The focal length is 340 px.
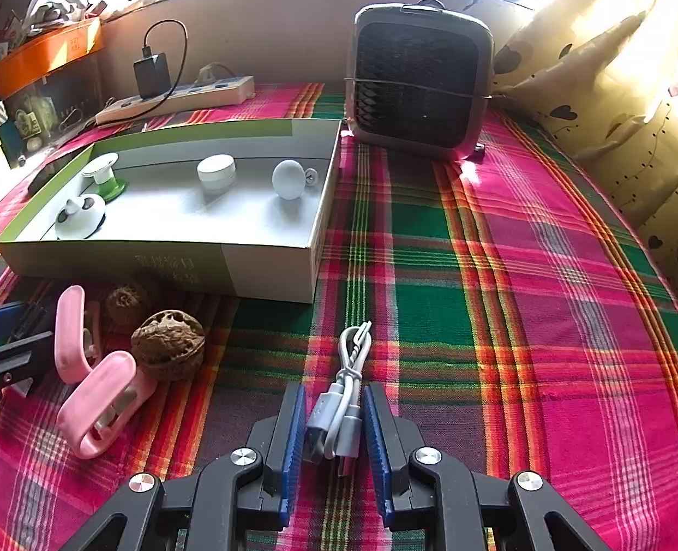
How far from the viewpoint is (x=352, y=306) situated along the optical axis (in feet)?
0.52

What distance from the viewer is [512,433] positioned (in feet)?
0.37

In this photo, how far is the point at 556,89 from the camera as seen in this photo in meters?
0.36

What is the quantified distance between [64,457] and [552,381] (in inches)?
8.97

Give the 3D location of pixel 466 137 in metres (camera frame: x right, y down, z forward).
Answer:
(0.101, -0.112, 0.241)

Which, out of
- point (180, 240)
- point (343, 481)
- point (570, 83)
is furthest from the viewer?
point (570, 83)

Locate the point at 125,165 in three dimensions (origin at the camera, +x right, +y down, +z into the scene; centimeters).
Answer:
(-20.0, -11.0, 26.1)

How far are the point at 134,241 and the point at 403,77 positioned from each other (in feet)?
0.72

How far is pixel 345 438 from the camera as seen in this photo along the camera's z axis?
104 mm

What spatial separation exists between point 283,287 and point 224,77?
17.84 inches

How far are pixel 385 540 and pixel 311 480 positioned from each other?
1.37 inches

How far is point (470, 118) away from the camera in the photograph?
229 millimetres

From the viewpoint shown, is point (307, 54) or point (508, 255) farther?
point (307, 54)

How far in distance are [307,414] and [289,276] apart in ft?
0.19

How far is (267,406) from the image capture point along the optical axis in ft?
0.40

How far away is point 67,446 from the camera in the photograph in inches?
3.86

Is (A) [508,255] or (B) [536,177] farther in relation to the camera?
(B) [536,177]

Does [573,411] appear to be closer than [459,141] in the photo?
Yes

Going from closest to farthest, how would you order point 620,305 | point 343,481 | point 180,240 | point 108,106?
point 343,481, point 180,240, point 620,305, point 108,106

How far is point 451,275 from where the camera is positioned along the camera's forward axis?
17.4cm

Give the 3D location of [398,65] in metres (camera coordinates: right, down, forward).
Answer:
(0.046, -0.164, 0.221)

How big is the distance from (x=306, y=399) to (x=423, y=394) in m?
0.05

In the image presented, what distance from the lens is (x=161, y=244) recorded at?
13.5 cm
